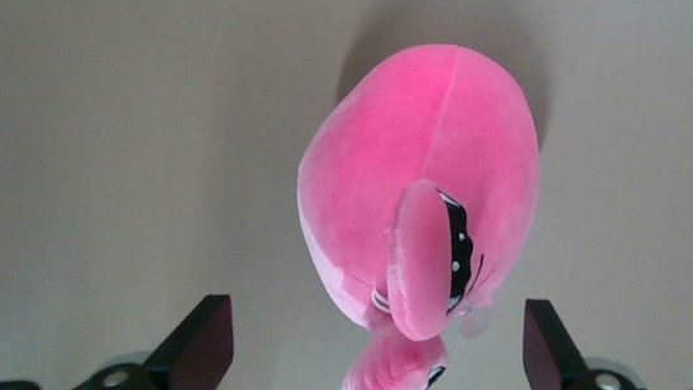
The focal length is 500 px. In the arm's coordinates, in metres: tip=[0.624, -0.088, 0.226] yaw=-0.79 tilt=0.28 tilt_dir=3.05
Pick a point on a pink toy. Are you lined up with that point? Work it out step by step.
Pink toy: at (418, 175)
Spot straight below the gripper: (397, 288)
Offset right in the picture ≈ -0.004 m
Offset up in the picture ≈ 0.025 m
Picture right, in the arm's axes = (cos(yaw), sin(yaw)) = (cos(-0.79), sin(-0.79)) = (0.704, -0.710)
Picture up, in the arm's axes = (-sin(yaw), cos(yaw)) = (0.710, 0.704)
Move = offset right * picture right + offset up * picture up = -0.004 * (0.704, -0.710) + 0.025 * (0.710, 0.704) = (0.015, 0.020) m
Target = tip + move = (0.624, -0.088) + (0.015, 0.020) = (0.639, -0.068) m
Length of the move = sqrt(0.015^2 + 0.020^2) = 0.025 m
Lined up (within 0.02 m)? 0.025 >= 0.02, so no
